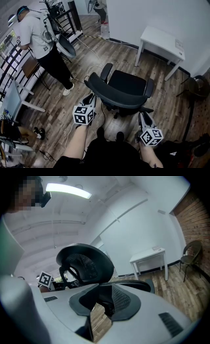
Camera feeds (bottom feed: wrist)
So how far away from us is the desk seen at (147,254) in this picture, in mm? Roughly 876 mm
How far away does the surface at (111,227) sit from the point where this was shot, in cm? Roughly 168.9 cm
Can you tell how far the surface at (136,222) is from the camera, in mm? Roughly 1147 mm
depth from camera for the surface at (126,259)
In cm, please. Roughly 178.0 cm
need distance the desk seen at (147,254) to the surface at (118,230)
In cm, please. Roughly 124.1 cm
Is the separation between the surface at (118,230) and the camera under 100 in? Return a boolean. True
